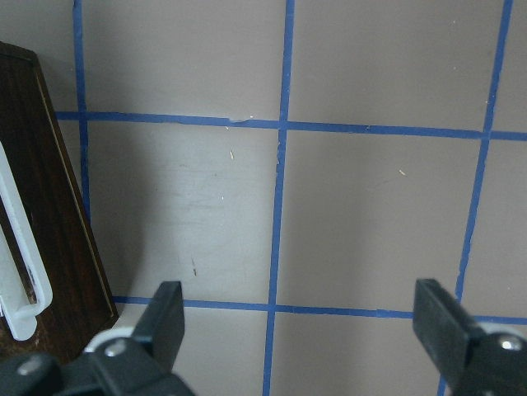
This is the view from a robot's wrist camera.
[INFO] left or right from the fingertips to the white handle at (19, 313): left
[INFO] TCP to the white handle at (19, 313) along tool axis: 14.4 centimeters
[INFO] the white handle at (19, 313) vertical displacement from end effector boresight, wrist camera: down 9.2 centimeters
